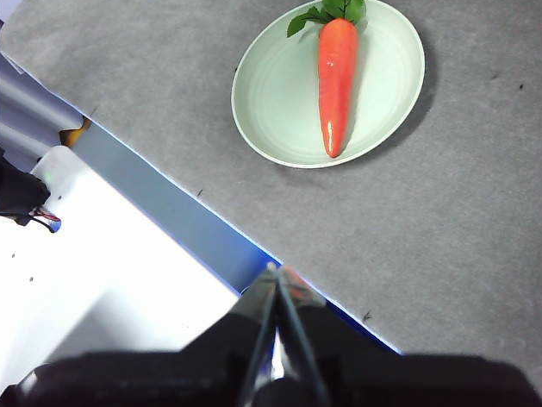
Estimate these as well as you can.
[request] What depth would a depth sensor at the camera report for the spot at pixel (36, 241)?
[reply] approximately 0.502 m
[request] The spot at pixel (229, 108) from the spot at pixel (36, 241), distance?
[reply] approximately 0.299 m
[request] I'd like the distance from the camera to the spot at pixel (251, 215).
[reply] approximately 0.400 m
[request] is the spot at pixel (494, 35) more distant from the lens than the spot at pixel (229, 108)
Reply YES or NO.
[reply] NO
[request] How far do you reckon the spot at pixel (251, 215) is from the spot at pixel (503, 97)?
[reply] approximately 0.258 m
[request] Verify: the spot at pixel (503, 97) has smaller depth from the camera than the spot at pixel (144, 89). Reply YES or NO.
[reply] YES
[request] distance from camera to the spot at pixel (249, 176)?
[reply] approximately 0.415 m
